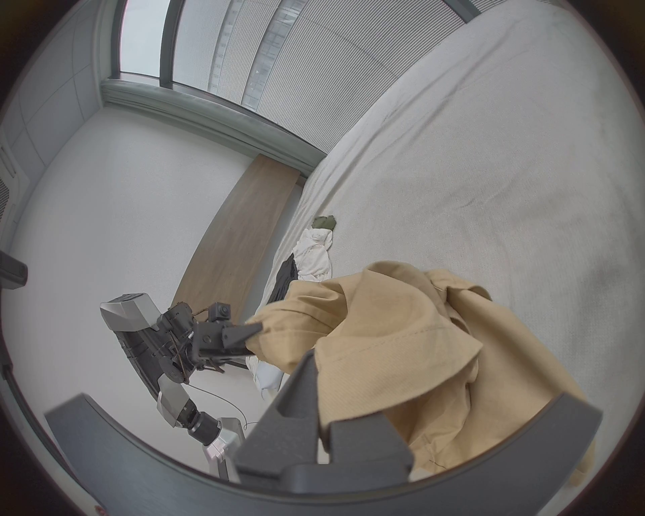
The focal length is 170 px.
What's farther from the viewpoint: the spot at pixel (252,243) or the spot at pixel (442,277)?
the spot at pixel (252,243)
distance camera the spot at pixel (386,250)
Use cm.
28.6 cm
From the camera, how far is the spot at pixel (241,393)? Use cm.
84.7 cm
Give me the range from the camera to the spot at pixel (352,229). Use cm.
41.8 cm
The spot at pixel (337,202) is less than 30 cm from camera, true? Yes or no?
no
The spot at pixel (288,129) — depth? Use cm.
115.9 cm
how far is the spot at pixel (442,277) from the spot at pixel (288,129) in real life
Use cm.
148.8 cm
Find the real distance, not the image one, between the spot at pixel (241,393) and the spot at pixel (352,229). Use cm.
115.3 cm
